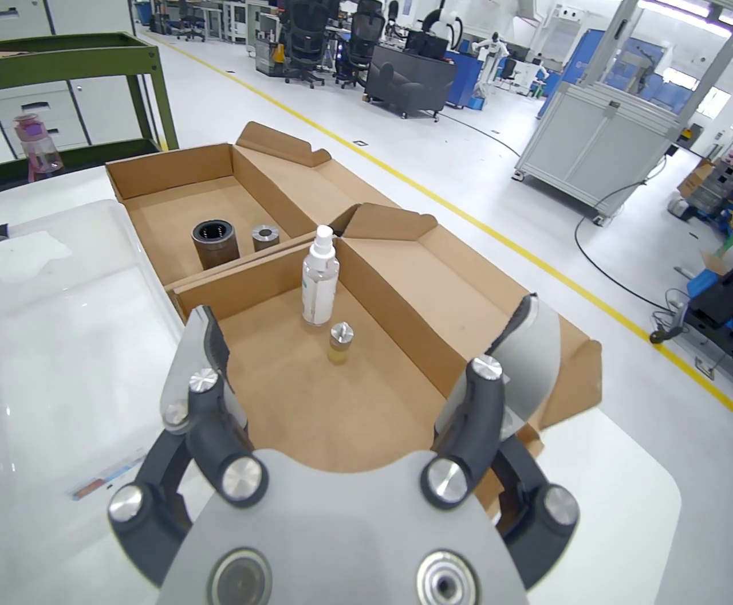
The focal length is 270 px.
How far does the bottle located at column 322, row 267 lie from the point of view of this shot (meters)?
~0.292 meters
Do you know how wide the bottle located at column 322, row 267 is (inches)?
~1.6 inches
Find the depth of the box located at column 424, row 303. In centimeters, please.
~34.4 centimeters
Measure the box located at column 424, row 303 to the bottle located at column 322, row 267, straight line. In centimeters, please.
~13.8 centimeters
